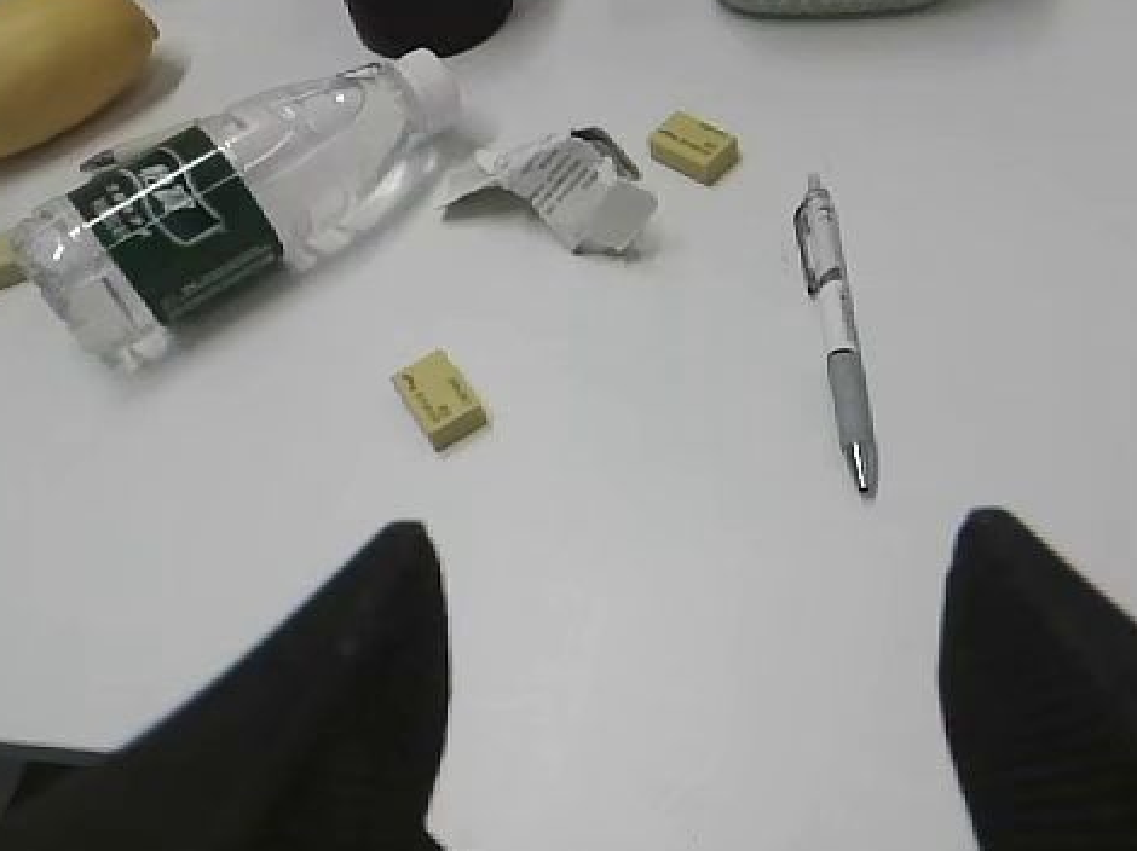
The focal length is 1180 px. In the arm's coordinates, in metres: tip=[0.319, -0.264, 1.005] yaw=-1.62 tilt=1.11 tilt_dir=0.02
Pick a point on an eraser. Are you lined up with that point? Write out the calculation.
Eraser: at (443, 400)
Spot straight below the gripper: below the image
Gap right in the image: about -0.112 m
Gap up in the image: about 0.197 m
Image right, in the arm's axes = (cos(yaw), sin(yaw)) = (cos(-1.62), sin(-1.62)) = (-0.049, -0.999)
Image up, in the arm's axes = (-sin(yaw), cos(yaw)) = (0.999, -0.049)
Move = gap right * image right + gap up * image up = -0.112 * (-0.049, -0.999) + 0.197 * (0.999, -0.049) = (0.202, 0.102) m
Goal = tip + move = (0.319, -0.264) + (0.202, 0.102) = (0.521, -0.162) m
Length of the move = sqrt(0.202^2 + 0.102^2) = 0.226 m
Lined up (within 0.02 m)? 0.226 >= 0.02, so no
